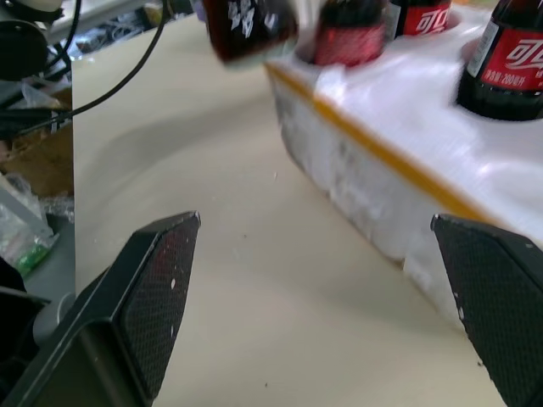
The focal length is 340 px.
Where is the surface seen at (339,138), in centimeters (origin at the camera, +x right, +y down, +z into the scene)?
(4.3, -3.8, 20.2)

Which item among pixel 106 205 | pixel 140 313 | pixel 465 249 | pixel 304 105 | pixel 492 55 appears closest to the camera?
pixel 140 313

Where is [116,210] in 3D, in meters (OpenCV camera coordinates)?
(-0.158, 0.009, 0.347)

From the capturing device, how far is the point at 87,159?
42.7cm

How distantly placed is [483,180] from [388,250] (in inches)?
3.42

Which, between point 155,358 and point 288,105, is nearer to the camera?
point 155,358

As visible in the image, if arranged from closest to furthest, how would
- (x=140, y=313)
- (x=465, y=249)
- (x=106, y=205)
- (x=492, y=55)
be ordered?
(x=140, y=313)
(x=465, y=249)
(x=492, y=55)
(x=106, y=205)

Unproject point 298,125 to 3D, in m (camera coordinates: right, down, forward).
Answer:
(0.023, -0.057, 0.252)

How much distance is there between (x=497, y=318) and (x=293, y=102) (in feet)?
0.634

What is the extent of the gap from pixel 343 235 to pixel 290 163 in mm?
98

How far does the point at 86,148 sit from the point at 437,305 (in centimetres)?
44.5

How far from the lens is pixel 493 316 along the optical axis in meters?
0.073

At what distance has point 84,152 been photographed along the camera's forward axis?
44.2 centimetres

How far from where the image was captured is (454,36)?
23.1 cm

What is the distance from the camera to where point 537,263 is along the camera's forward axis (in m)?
0.066

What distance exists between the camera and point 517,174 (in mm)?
153

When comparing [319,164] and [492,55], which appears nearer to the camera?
[492,55]

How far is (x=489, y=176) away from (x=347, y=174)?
83 millimetres

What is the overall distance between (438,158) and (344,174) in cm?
6.9

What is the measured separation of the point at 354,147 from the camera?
0.192 m

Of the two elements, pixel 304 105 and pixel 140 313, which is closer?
pixel 140 313

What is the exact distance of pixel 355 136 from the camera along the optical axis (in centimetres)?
18.6

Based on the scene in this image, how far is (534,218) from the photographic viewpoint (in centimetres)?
12.9
